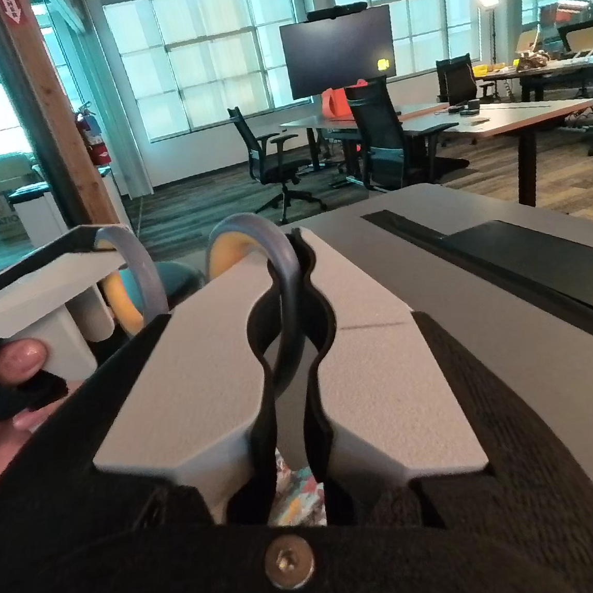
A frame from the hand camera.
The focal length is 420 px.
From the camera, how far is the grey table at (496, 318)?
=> 14.8 in
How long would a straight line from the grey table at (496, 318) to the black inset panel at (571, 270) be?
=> 4.6 in
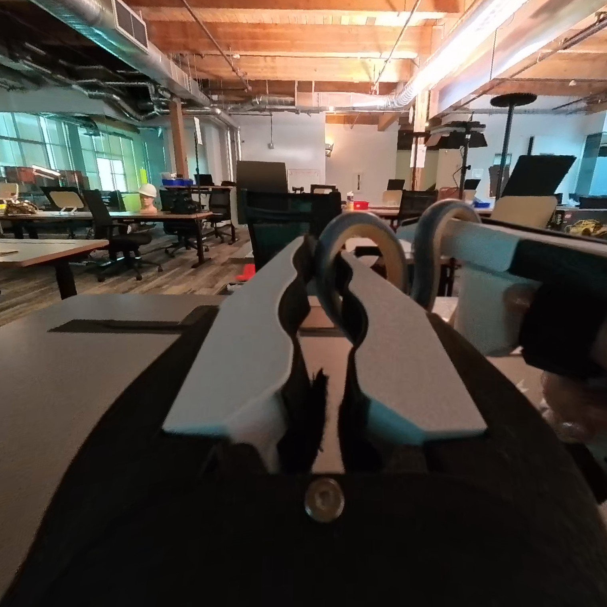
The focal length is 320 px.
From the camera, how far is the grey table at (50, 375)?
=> 16.3 in
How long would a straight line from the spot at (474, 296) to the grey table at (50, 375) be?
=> 18.5 in
